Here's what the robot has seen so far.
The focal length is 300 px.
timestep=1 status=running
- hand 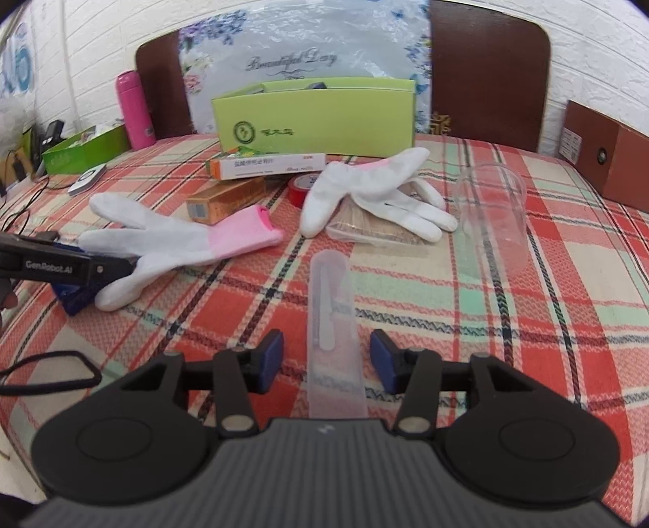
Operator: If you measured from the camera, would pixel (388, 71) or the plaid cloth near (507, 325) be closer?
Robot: the plaid cloth near (507, 325)
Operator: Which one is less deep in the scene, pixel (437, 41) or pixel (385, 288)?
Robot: pixel (385, 288)
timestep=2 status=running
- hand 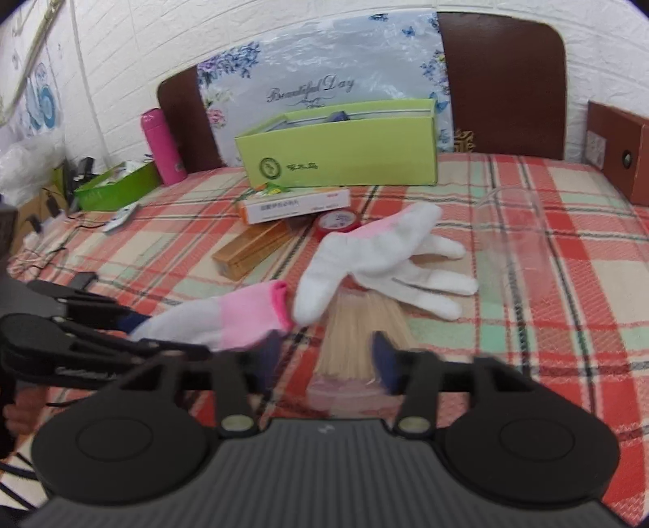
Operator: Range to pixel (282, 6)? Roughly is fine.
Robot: 40 cm
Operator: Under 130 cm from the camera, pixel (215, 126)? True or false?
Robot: true
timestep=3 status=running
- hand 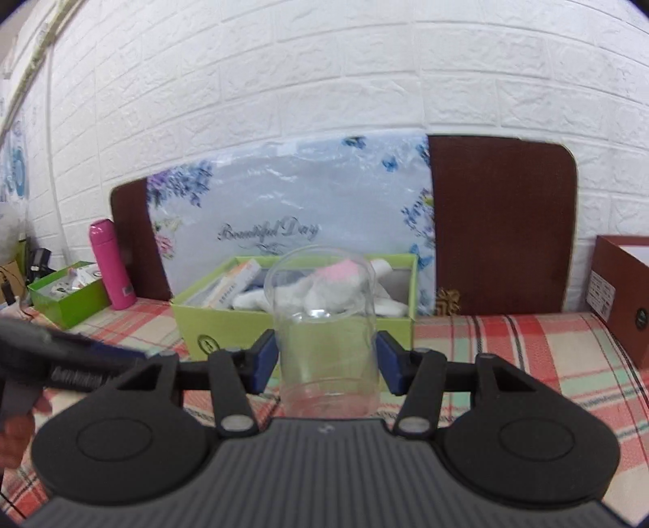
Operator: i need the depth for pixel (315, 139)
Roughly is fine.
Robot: 38 cm
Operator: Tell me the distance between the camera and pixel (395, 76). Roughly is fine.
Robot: 34 cm
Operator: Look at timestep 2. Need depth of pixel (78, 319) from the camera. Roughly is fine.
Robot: 16 cm
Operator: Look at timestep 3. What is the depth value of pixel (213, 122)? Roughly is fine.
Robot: 43 cm
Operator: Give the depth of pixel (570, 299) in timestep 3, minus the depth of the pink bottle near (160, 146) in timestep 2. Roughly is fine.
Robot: -25 cm
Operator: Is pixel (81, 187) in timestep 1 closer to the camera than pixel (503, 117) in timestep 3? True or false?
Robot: false
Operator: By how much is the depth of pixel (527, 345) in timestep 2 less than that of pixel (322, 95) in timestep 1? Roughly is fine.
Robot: 16 cm
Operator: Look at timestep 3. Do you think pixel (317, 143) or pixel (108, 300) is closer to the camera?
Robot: pixel (317, 143)
